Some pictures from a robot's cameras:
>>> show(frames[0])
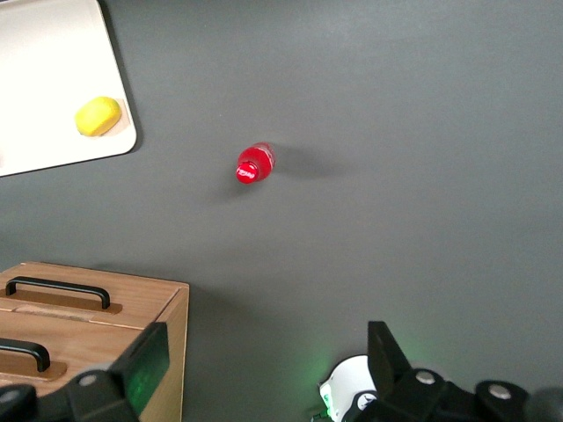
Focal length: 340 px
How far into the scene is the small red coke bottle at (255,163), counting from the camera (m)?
0.470 metres
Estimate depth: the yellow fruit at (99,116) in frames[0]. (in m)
0.548 metres
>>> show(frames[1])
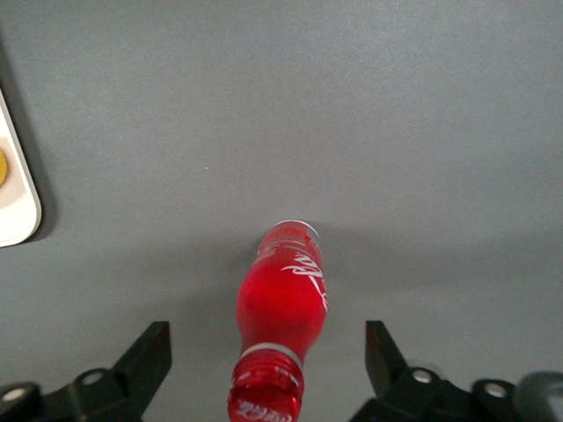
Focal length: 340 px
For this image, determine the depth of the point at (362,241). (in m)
0.291 metres
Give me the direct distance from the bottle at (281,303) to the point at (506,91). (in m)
0.245 metres
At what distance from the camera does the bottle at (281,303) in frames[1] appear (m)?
0.161 metres
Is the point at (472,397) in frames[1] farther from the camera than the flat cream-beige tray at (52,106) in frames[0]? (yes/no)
no
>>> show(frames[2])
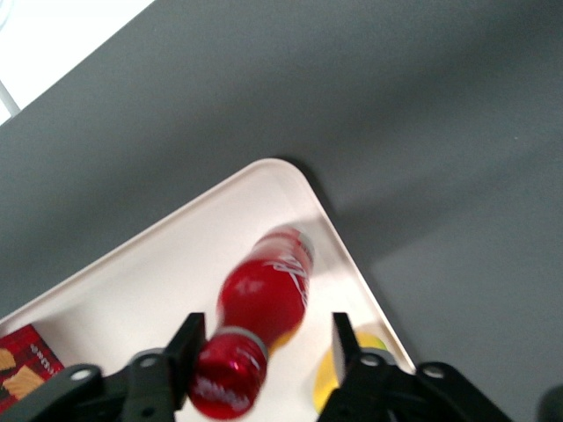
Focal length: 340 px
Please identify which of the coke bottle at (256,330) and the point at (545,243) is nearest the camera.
the coke bottle at (256,330)
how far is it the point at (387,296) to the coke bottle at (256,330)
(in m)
0.184 metres
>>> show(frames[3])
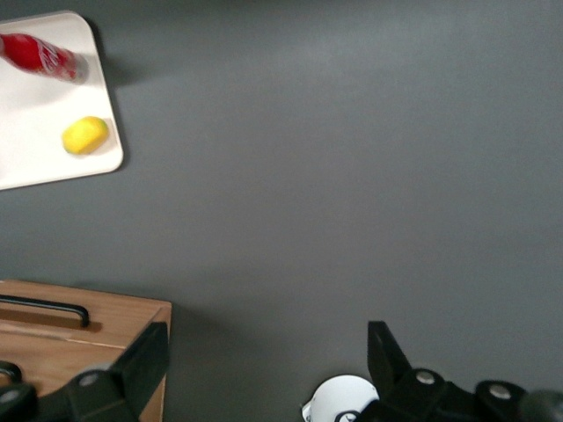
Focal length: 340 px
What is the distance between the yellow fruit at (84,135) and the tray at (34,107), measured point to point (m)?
0.120 metres
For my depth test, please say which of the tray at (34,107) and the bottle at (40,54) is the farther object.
the tray
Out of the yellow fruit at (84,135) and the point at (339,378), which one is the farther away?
the point at (339,378)
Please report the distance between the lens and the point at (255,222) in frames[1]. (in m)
0.291 metres
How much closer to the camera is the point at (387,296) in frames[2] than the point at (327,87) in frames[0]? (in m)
0.275 metres
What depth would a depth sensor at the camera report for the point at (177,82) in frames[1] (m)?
0.270 metres
